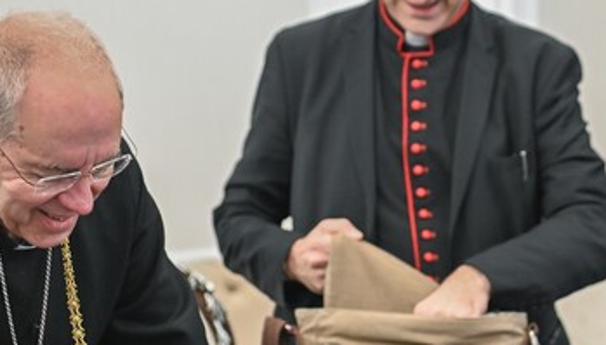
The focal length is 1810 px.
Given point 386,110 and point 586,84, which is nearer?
point 386,110

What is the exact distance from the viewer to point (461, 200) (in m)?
3.40

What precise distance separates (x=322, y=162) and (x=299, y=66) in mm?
207

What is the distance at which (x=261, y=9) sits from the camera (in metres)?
5.66

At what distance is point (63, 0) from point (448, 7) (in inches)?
74.0

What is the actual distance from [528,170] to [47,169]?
4.10 feet

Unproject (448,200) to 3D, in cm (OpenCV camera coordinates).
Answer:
(28, 5, 344)

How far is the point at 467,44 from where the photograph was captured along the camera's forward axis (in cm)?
355

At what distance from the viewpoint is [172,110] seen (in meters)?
5.45

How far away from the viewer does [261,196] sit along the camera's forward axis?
11.6 ft

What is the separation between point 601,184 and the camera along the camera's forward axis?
3424mm

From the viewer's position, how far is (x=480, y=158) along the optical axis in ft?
11.2

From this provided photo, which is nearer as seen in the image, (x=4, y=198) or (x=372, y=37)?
(x=4, y=198)

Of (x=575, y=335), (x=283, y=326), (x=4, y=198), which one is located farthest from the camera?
(x=575, y=335)

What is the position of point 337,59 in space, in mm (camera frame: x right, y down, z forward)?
(68, -221, 3558)

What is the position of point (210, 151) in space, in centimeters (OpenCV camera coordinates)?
(-28, -6, 556)

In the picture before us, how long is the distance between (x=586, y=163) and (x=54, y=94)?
1338 millimetres

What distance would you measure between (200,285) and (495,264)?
2.90 feet

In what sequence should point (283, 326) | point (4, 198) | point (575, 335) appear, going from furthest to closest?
point (575, 335) > point (283, 326) > point (4, 198)

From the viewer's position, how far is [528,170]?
3428 mm

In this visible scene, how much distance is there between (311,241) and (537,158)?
517mm

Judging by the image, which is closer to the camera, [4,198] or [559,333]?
[4,198]

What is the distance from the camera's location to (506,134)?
3.44 m
